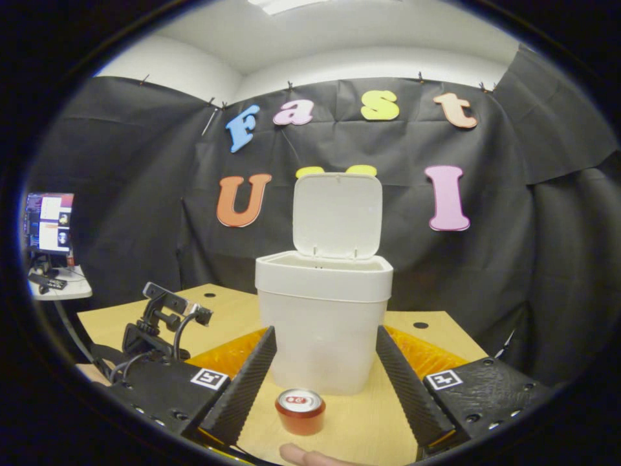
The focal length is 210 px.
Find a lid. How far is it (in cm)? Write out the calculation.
Pixel: (337, 198)
Edge pixels: (292, 215), (381, 215)
Apparent span = 381 - 292 = 89 px
Real span ≈ 19.1 cm
Distance from the camera = focal length · real span / apparent span = 210 · 19.1 / 89 = 45.1 cm
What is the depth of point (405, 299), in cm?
75.8
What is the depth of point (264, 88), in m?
1.027
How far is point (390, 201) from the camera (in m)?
0.780
